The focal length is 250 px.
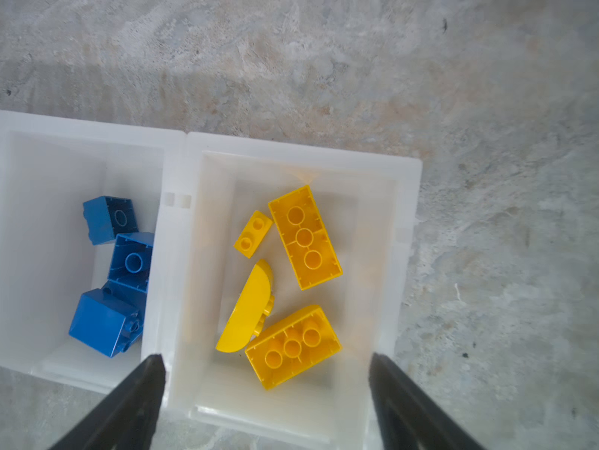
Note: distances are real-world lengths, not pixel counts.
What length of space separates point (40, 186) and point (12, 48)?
183mm

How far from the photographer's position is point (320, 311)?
7.34 inches

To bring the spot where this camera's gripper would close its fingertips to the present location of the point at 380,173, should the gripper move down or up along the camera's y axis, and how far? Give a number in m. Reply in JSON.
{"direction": "up", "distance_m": 0.075}

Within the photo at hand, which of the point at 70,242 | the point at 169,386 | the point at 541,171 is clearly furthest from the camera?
the point at 541,171

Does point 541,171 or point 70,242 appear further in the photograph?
point 541,171

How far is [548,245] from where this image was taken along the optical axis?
20.4 cm

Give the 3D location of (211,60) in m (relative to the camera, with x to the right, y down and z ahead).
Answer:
(-0.077, -0.131, 0.210)

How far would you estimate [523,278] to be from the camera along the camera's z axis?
205 millimetres

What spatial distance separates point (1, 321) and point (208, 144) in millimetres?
162

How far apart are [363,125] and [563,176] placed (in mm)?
146

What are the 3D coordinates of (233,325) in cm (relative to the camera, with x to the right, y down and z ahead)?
(-4.8, 6.7, 17.5)

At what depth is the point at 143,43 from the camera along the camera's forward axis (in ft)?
0.688

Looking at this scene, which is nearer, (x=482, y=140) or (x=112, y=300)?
(x=112, y=300)

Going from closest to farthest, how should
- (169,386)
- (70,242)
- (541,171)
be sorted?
(169,386), (70,242), (541,171)

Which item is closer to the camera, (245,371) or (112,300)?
(112,300)

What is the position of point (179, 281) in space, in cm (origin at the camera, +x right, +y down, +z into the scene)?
(-6.6, 2.9, 13.1)

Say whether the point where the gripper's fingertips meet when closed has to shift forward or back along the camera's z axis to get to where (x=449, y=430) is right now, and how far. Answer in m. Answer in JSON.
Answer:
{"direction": "back", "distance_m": 0.031}

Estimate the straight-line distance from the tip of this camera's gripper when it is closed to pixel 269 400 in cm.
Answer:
10.9

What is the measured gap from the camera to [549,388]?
0.205 meters

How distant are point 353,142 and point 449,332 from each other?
0.155 metres

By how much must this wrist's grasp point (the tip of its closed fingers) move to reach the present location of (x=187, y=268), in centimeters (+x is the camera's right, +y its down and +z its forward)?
(-5.1, -2.8, 3.7)

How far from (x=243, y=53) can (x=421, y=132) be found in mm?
157

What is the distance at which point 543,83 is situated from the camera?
0.678 ft

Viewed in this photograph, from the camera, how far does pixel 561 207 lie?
205 mm

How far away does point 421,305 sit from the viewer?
206mm

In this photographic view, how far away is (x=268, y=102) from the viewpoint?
20.9 cm

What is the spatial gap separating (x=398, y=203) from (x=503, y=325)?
0.487 ft
